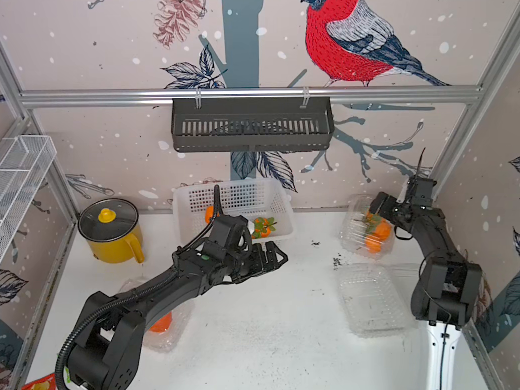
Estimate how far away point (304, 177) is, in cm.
118.9
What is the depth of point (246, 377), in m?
0.879
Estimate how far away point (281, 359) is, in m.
0.905
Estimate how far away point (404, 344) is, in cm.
93.0
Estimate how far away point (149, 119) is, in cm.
102.2
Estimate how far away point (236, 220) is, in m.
0.748
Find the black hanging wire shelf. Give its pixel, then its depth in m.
(198, 124), 0.957 m
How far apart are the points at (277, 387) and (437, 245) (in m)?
0.477
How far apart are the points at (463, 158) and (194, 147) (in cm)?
77.6
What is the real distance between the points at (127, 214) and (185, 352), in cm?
43.0
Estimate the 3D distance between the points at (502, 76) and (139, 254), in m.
1.043
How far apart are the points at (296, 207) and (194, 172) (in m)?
0.375
